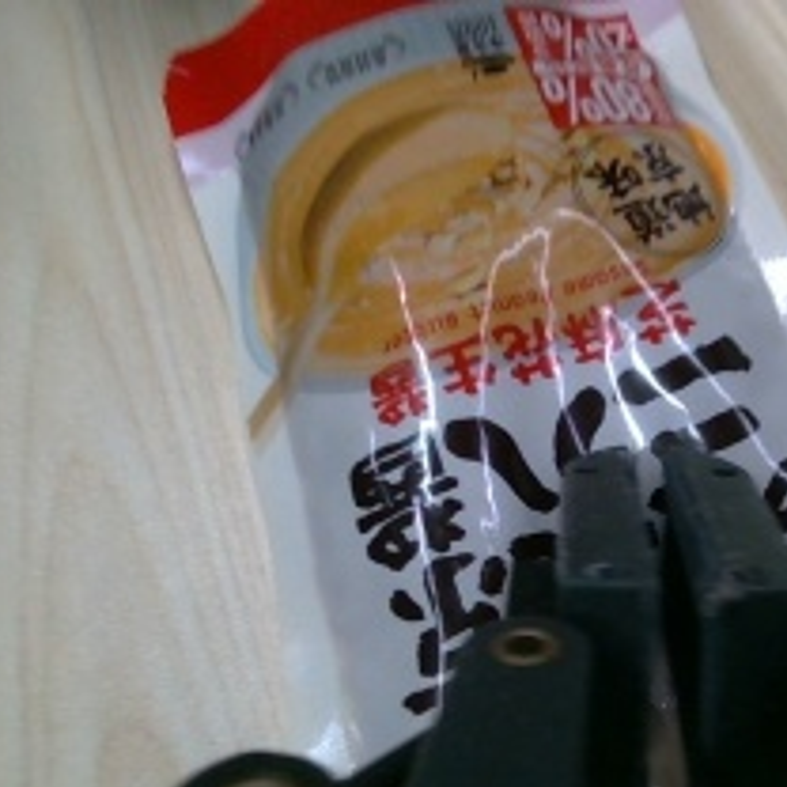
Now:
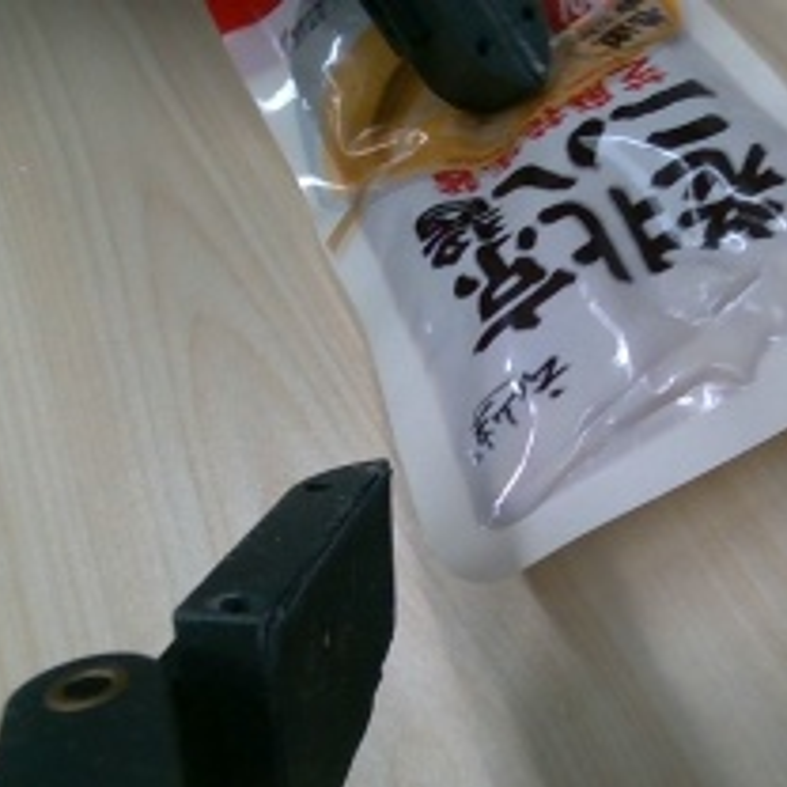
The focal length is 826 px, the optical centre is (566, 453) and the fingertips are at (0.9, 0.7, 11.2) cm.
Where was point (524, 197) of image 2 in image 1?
[492, 488]
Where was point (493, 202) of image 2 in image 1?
[447, 459]
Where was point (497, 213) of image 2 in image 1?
[453, 493]
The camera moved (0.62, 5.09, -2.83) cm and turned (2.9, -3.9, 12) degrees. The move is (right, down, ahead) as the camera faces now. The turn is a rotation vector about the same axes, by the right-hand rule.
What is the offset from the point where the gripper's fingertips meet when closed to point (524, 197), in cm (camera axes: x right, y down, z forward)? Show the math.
In image 1: (492, 488)
Lens distortion: small
Without the rotation = (492, 488) rotated by (-2.9, 3.9, -12) degrees = (561, 538)
Parallax in y = 538 - 197 = 341 px
Pixels from centre = 538 - 453 = 85 px
Depth = (focal length × move down - pixels from centre × move ahead) / parallax = (826 × 5.09 - 85 × (-2.83)) / 341 = (4204.34 - (-240.55)) / 341 = 4444.89 / 341 = 13.0 cm
Right of the camera = (x - centre x) × depth / focal length = (524 - 566) × 13.0 / 826 = -0.7 cm
Down from the camera = (y - centre y) × depth / focal length = (197 - 453) × 13.0 / 826 = -4.0 cm
From the fingertips = (right, down, depth) - fingertips = (-0.7, -4.0, 13.0) - (0.9, 0.7, 11.2) = (-1.6, -4.7, 1.8) cm
If I closed now, would that point be between the fingertips? no
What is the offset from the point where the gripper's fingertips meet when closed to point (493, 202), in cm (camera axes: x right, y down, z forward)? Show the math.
In image 1: (447, 459)
Lens distortion: small
Without the rotation = (447, 459) rotated by (-2.9, 3.9, -12) degrees = (511, 519)
Parallax in y = 519 - 202 = 317 px
Pixels from centre = 519 - 453 = 66 px
Depth = (focal length × move down - pixels from centre × move ahead) / parallax = (826 × 5.09 - 66 × (-2.83)) / 317 = (4204.34 - (-186.78)) / 317 = 4391.12 / 317 = 13.9 cm
Right of the camera = (x - centre x) × depth / focal length = (493 - 566) × 13.9 / 826 = -1.2 cm
Down from the camera = (y - centre y) × depth / focal length = (202 - 453) × 13.9 / 826 = -4.2 cm
From the fingertips = (right, down, depth) - fingertips = (-1.2, -4.2, 13.9) - (0.9, 0.7, 11.2) = (-2.1, -4.9, 2.7) cm
If I closed now, would that point be between the fingertips? no
